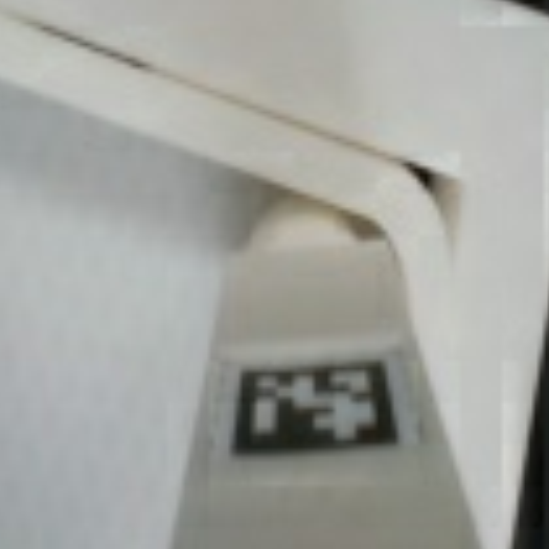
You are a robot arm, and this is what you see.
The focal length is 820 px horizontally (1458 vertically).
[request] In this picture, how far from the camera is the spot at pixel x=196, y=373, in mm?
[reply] 194
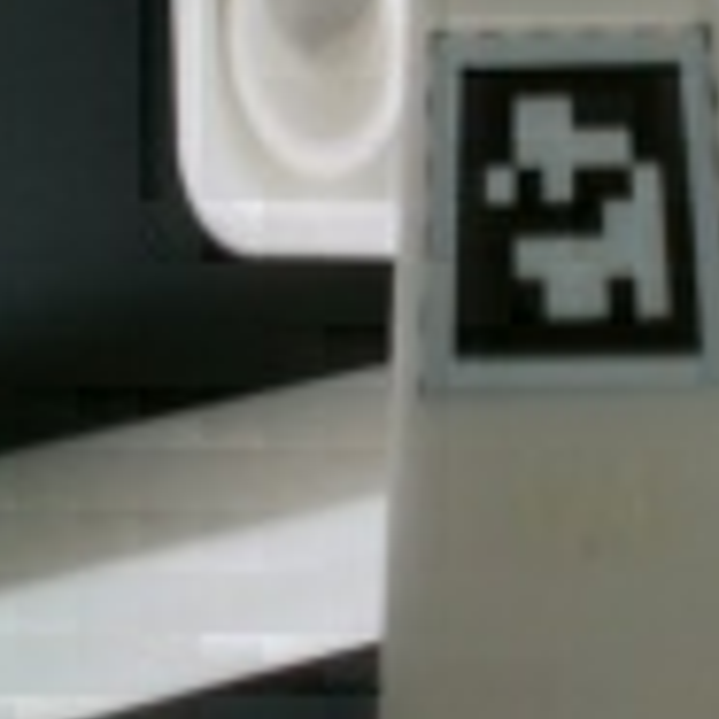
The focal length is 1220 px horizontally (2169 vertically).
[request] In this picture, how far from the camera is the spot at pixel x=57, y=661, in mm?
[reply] 275
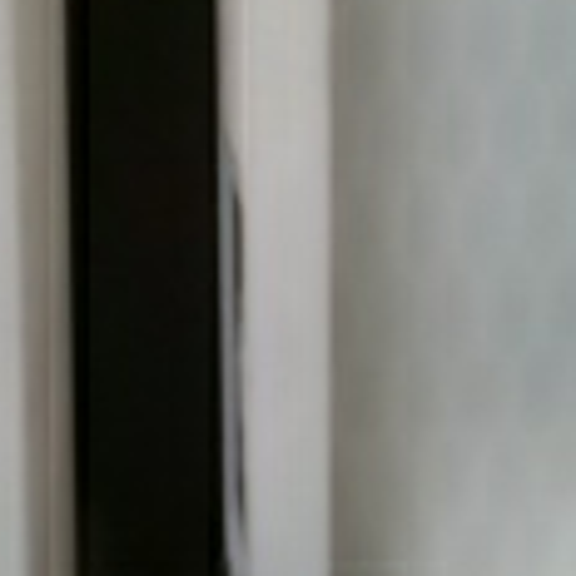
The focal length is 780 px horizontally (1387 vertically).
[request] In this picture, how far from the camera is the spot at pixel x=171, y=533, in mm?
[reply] 73
